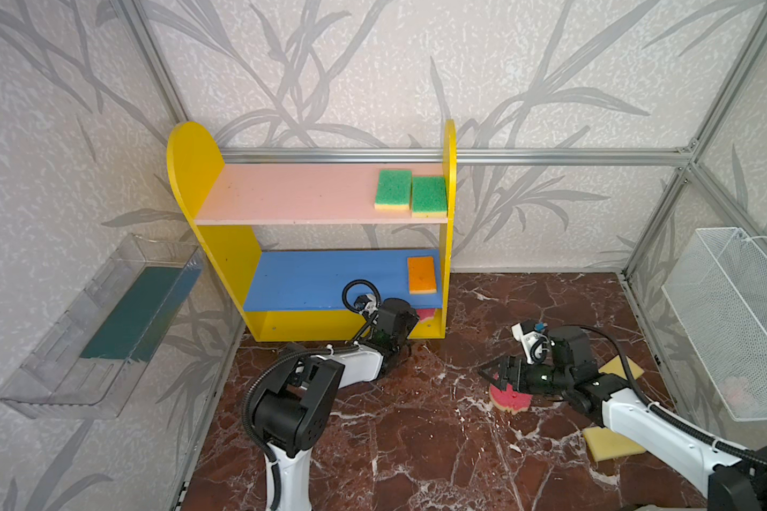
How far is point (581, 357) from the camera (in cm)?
67.0
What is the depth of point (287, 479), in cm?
57.4
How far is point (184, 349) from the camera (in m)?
0.937
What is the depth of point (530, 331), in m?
0.787
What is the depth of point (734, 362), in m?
0.817
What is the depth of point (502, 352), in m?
1.056
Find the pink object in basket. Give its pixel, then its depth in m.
(738, 395), 0.744 m
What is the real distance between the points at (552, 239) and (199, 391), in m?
1.069
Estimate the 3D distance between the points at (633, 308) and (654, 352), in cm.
15.5
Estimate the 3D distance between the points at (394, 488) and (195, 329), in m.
0.623
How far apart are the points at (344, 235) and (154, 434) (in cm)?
68.1
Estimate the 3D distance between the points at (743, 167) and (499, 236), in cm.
58.0
